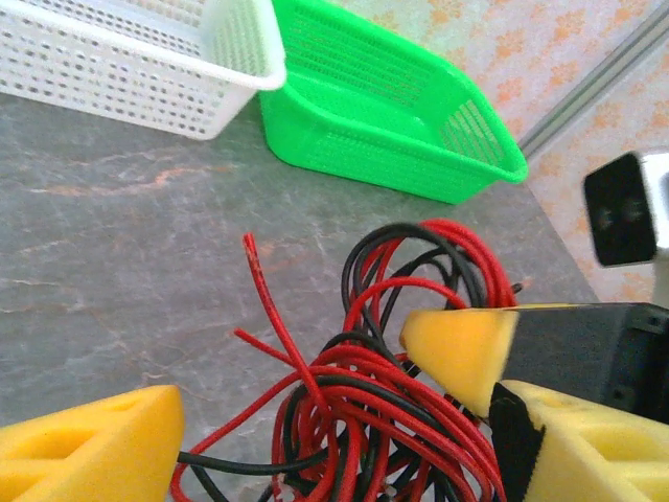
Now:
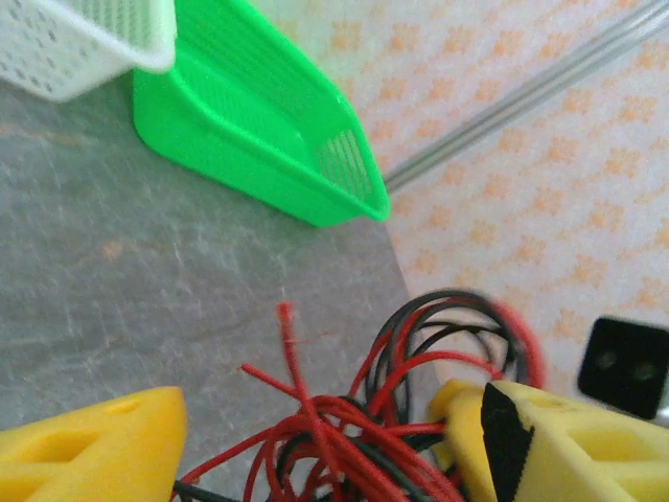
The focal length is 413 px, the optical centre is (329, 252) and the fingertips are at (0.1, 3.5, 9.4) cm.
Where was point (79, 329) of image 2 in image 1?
[251, 314]
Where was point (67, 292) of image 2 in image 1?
[238, 285]
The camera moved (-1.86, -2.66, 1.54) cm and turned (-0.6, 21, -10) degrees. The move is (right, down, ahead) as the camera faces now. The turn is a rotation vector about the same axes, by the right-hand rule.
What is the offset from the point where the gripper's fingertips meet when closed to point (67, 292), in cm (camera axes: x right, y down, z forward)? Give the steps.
In image 1: (238, 285)
Lens distortion: small
Without the rotation = (238, 285) rotated by (0.6, -21, 10) degrees = (52, 252)
Shift in y = 252 - 292 = -40 px
Pixels from centre = 252 - 252 = 0 px
Depth = (focal length * move down - pixels from centre * move ahead) / shift = (413 * (-2.66) - 0 * 1.54) / (-40) = (-1098.58 - 0) / (-40) = -1098.58 / (-40) = 27.5 cm
Right of the camera: about -17.7 cm
Down from the camera: about 2.7 cm
From the fingertips = (right, down, depth) - fingertips = (-17.7, 2.7, 27.5) - (0.1, 3.5, 9.4) = (-17.8, -0.8, 18.1) cm
Is that point where the fingertips would close? no
